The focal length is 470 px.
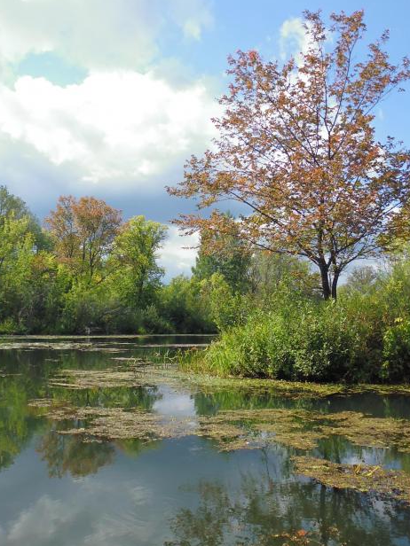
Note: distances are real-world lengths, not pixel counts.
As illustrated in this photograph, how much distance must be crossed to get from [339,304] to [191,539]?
802 centimetres

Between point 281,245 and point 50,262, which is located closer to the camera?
point 281,245

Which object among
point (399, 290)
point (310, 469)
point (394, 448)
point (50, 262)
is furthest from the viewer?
point (50, 262)

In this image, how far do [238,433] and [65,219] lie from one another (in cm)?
3564

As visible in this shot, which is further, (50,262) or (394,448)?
(50,262)

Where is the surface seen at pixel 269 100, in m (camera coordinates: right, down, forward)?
(1.65, -4.42, 11.93)

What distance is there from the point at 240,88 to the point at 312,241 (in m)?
4.48

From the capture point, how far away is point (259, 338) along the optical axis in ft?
34.1

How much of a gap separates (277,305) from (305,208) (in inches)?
99.2

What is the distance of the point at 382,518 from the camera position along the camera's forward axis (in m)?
3.38

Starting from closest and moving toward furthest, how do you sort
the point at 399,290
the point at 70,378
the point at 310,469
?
the point at 310,469 → the point at 70,378 → the point at 399,290

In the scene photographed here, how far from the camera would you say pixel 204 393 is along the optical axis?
28.7ft

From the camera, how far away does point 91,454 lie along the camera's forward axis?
15.9ft

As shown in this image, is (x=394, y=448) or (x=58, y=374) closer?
(x=394, y=448)

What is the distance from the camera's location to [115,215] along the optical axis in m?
39.5

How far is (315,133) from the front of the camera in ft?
38.6

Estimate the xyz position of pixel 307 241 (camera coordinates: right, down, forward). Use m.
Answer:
(2.50, -0.77, 11.43)

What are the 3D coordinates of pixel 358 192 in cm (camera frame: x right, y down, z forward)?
(341, -179, 1043)

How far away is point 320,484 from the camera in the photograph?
13.2 ft

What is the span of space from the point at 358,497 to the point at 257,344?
6.63 metres

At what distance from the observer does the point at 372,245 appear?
37.9 ft

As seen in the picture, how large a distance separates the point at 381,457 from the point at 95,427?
334cm

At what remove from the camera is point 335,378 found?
385 inches
